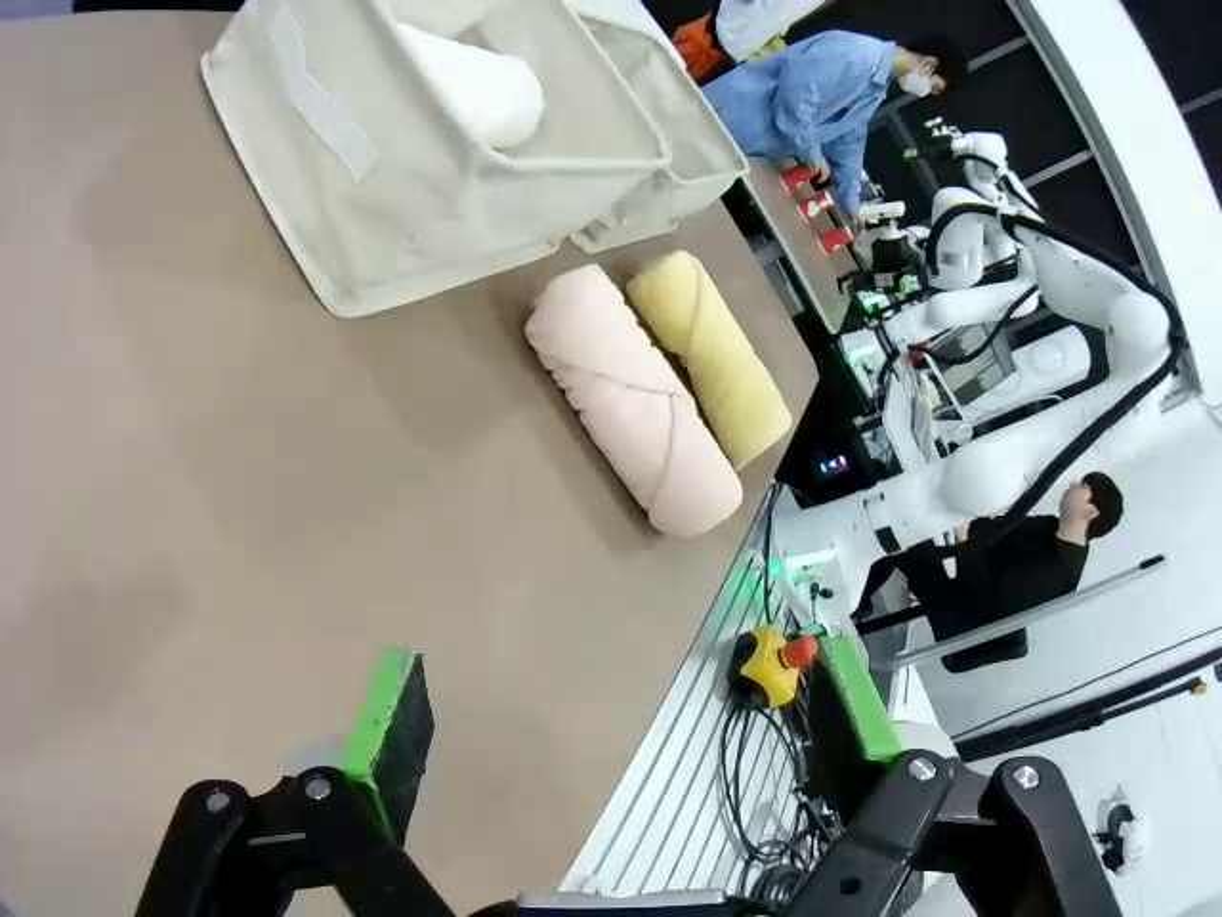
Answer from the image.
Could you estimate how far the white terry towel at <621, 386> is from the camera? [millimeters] Somewhere near 483 millimeters.
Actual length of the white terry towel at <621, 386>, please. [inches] It's 8.3 inches long.
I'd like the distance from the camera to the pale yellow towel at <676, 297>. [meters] About 0.634 meters.
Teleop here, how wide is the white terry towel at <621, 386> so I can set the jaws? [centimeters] That'd be about 7.7 centimeters.
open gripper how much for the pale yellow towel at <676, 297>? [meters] My estimate is 0.063 meters.
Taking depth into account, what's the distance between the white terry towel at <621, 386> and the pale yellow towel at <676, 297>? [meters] Somewhere around 0.191 meters.
